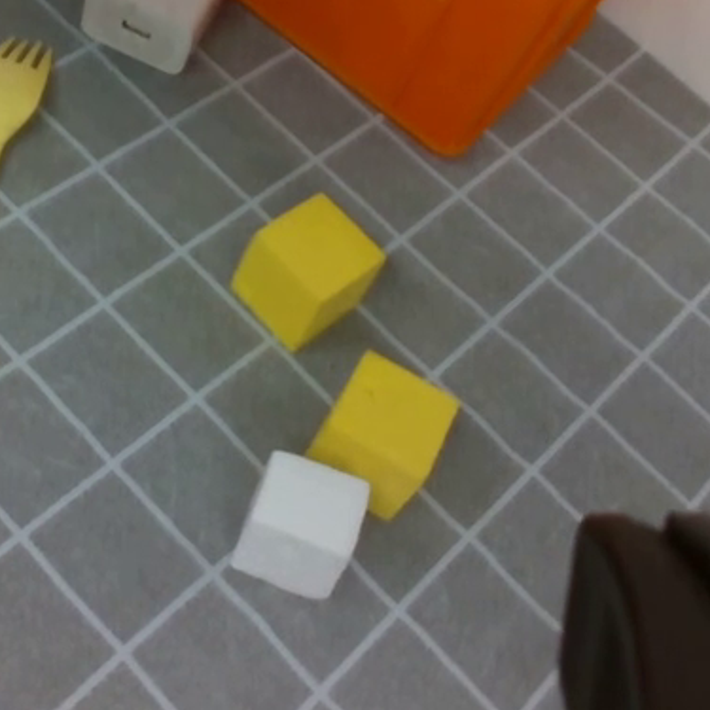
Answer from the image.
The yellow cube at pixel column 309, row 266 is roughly 49 millimeters across.
